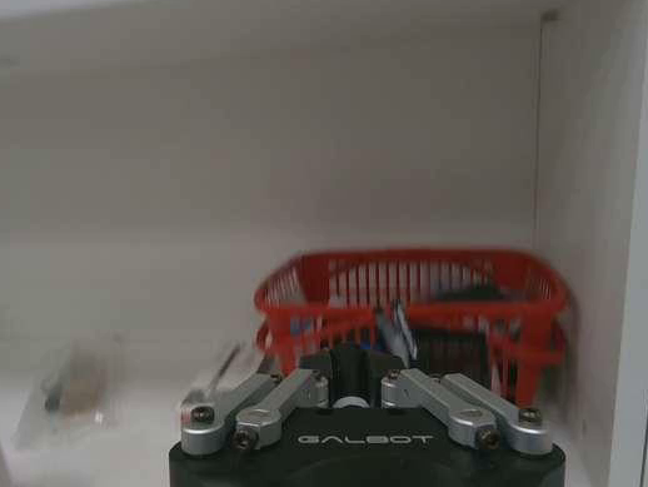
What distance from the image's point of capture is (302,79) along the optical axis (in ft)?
1.627

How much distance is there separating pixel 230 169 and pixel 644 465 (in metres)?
0.439

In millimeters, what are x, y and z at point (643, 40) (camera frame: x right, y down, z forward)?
(160, -101, 243)

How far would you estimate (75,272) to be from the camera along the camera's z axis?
60.6cm

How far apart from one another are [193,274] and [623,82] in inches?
18.08

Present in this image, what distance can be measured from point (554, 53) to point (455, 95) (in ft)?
0.313

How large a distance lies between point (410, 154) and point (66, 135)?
0.394m

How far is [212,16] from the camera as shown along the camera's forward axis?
33.5 centimetres

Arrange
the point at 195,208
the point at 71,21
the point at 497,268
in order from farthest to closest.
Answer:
the point at 195,208, the point at 497,268, the point at 71,21

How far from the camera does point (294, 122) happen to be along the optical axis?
1.668 ft

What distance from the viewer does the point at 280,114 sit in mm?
509

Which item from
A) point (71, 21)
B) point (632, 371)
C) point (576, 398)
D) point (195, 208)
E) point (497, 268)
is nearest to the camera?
point (632, 371)

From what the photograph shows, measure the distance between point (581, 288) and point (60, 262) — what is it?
576 mm

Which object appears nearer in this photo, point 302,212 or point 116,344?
point 302,212

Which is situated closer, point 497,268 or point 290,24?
point 290,24

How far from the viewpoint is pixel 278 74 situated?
19.64 inches

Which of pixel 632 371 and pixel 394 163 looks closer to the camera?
pixel 632 371

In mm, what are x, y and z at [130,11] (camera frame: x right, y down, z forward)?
(-122, -146, 307)

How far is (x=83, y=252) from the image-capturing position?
1.960 feet

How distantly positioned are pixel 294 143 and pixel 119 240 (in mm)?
247

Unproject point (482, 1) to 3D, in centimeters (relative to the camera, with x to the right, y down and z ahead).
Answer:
(11.1, -16.9, 34.3)

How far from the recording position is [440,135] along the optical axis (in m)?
0.484

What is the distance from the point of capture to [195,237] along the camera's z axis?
56.2cm
